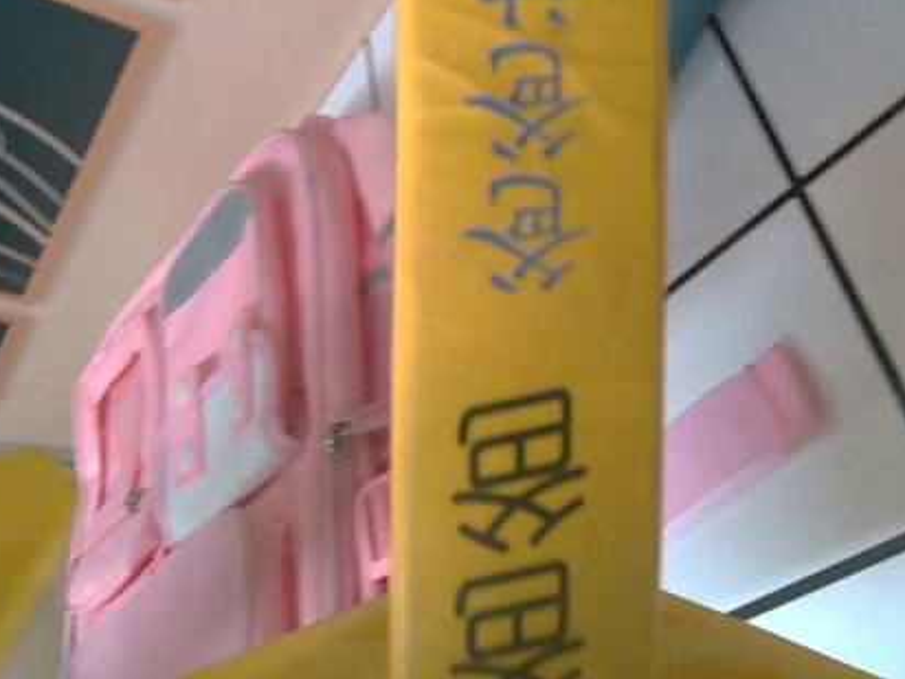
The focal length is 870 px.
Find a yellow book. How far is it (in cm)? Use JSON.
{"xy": [532, 58], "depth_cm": 5.5}
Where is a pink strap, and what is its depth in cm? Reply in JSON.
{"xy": [763, 414], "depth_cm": 24.1}
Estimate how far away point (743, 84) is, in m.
0.275
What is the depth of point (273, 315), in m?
0.373
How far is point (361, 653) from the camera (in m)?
0.072
